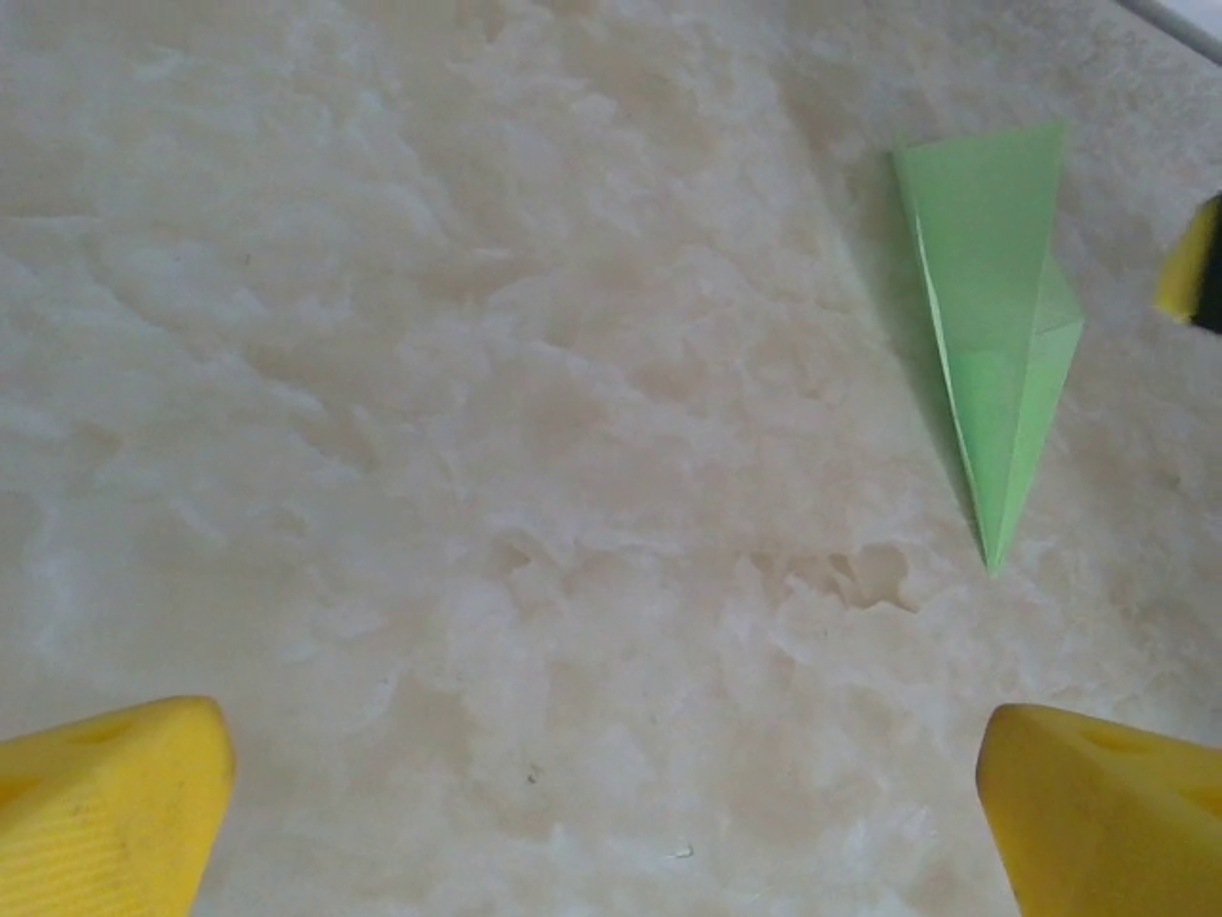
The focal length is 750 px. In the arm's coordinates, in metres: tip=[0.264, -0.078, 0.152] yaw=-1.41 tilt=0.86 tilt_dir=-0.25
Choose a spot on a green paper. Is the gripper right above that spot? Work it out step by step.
Green paper: pixel (978, 191)
Going straight down, the gripper lands at: (397, 718)
Error right in the picture ≈ 0.229 m
Error up in the picture ≈ 0.223 m
Picture right, in the arm's axes = (cos(yaw), sin(yaw)) = (cos(-1.41), sin(-1.41)) = (0.160, -0.987)
Picture up, in the arm's axes = (-sin(yaw), cos(yaw)) = (0.987, 0.160)
Move = error right × picture right + error up × picture up = 0.229 × (0.160, -0.987) + 0.223 × (0.987, 0.160) = (0.257, -0.190) m
New position = tip + move = (0.264, -0.078) + (0.257, -0.190) = (0.521, -0.268) m
Distance to move = √(0.257² + (-0.190)²) = 0.320 m
Lined up (within 0.02 m)? 0.320 ≥ 0.02, so no
